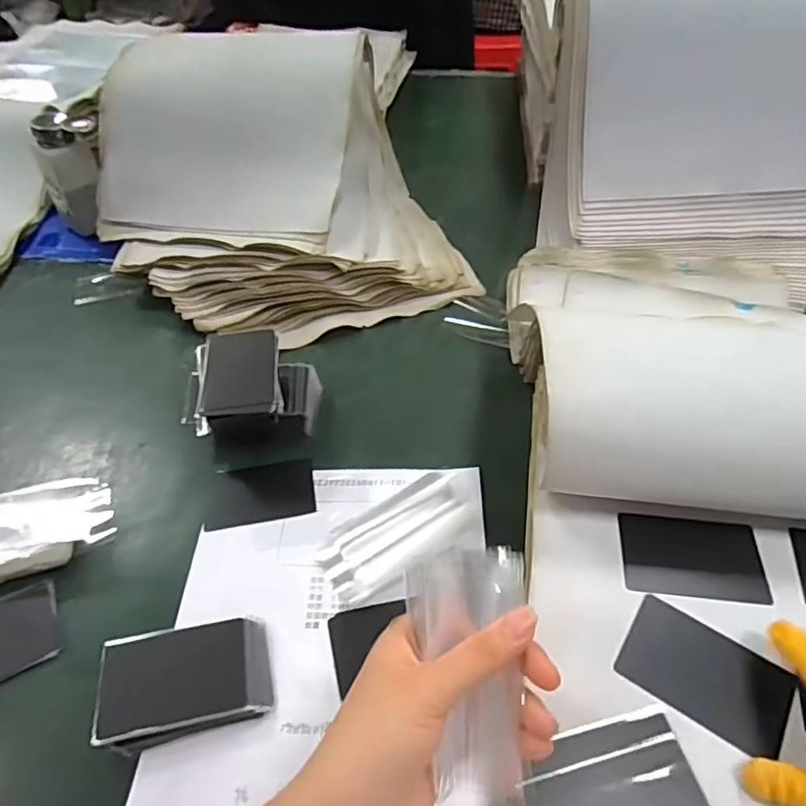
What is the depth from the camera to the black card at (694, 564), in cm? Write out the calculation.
Edges: (622, 552), (763, 566)
Actual span across the view ≈ 9.0 cm
Apparent span = sqrt((763 - 622)^2 + (566 - 552)^2) = 142 px
Focal length ≈ 590 px
Depth = focal length * actual span / apparent span = 590 * 9.0 / 142 = 37.4 cm
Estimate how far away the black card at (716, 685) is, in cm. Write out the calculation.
Edges: (626, 634), (787, 725)
Actual span across the view ≈ 10.2 cm
Apparent span = sqrt((787 - 626)^2 + (725 - 634)^2) = 185 px
Depth = focal length * actual span / apparent span = 590 * 10.2 / 185 = 32.5 cm
